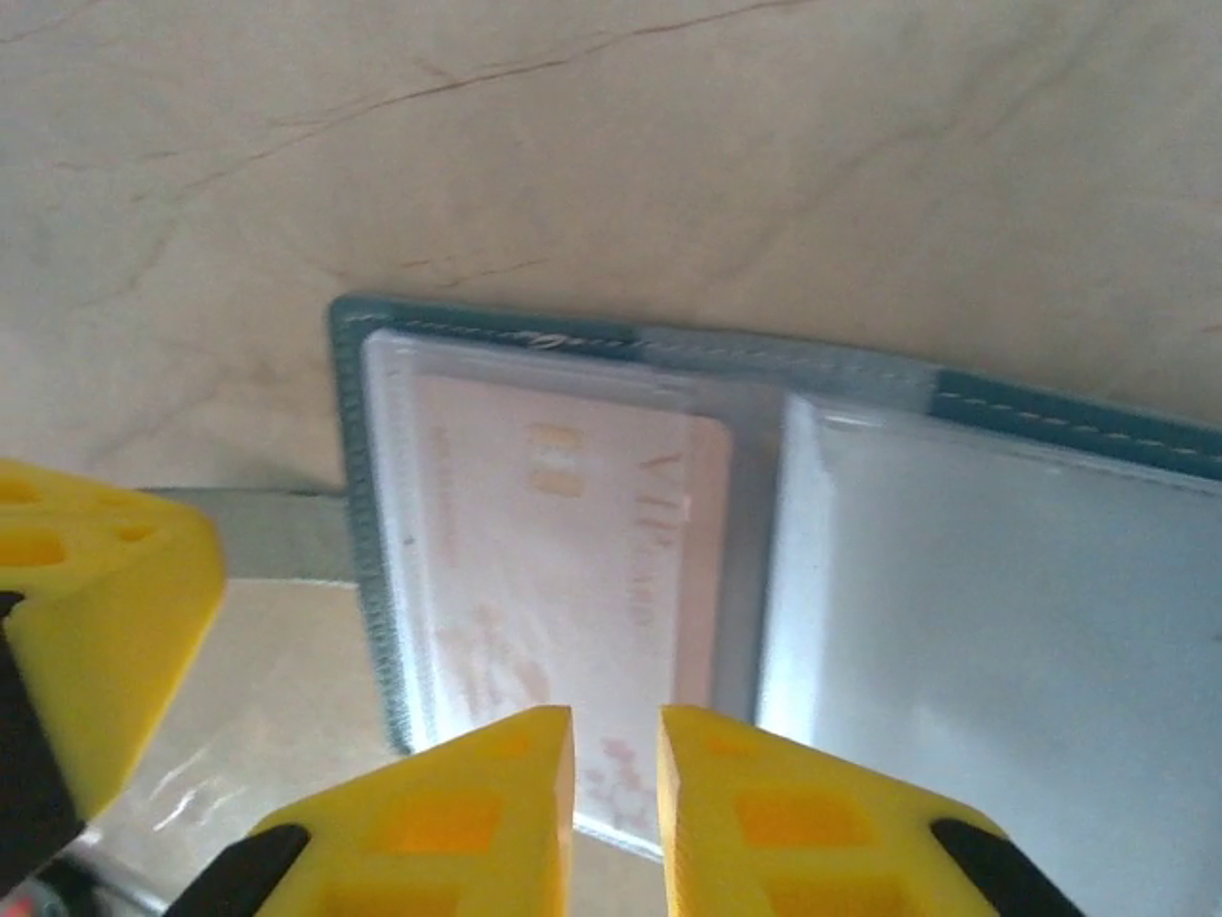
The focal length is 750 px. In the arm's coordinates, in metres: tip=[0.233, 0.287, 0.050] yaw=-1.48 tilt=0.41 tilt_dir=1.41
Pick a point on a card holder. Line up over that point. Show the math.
Card holder: at (955, 612)
Spot straight below the gripper: (683, 625)
Error right in the image ~ 0.038 m
Error up in the image ~ 0.011 m
Image right, in the arm's axes = (cos(yaw), sin(yaw)) = (cos(-1.48), sin(-1.48)) = (0.091, -0.996)
Image up, in the arm's axes = (-sin(yaw), cos(yaw)) = (0.996, 0.091)
Move = error right * image right + error up * image up = 0.038 * (0.091, -0.996) + 0.011 * (0.996, 0.091) = (0.014, -0.037) m
Target = tip + move = (0.233, 0.287) + (0.014, -0.037) = (0.247, 0.250) m
Distance to move = sqrt(0.014**2 + (-0.037)**2) = 0.040 m
Lined up already (within 0.02 m)? 0.040 >= 0.02, so no
